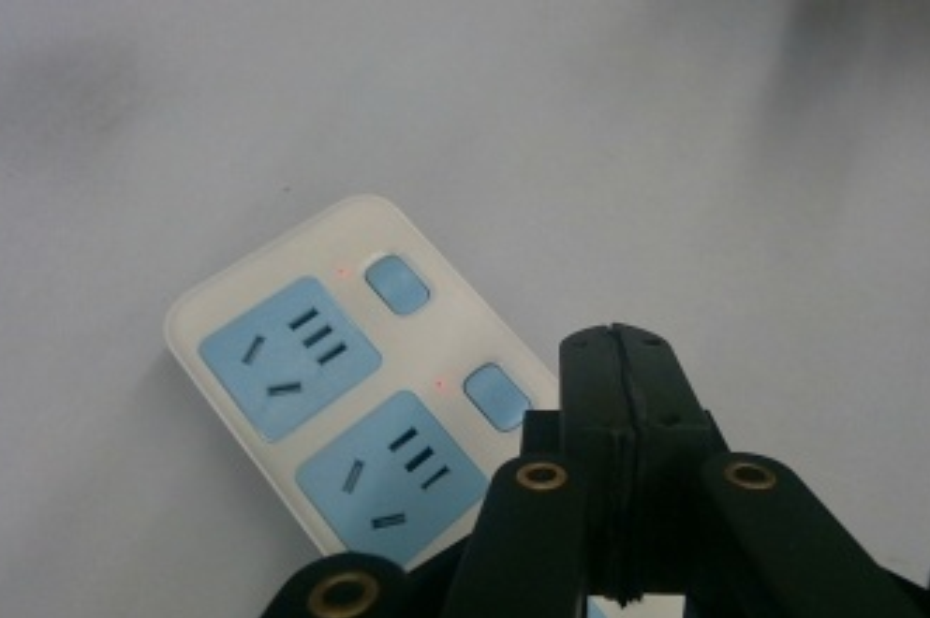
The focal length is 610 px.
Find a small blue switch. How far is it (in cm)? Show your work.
Pixel: (394, 279)
Endpoints: (376, 265), (418, 307)
Span in the image = sqrt((418 - 376)**2 + (307 - 265)**2) = 59 px
Real span ~ 1.7 cm
Distance = focal length * real span / span in the image = 610 * 1.7 / 59 = 17.6 cm
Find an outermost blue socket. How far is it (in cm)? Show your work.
Pixel: (290, 355)
Endpoints: (231, 398), (345, 315)
Span in the image = sqrt((345 - 231)**2 + (398 - 315)**2) = 141 px
Real span ~ 3.4 cm
Distance = focal length * real span / span in the image = 610 * 3.4 / 141 = 14.7 cm
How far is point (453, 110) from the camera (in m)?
0.232
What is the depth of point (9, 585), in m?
0.153
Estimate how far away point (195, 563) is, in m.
0.160
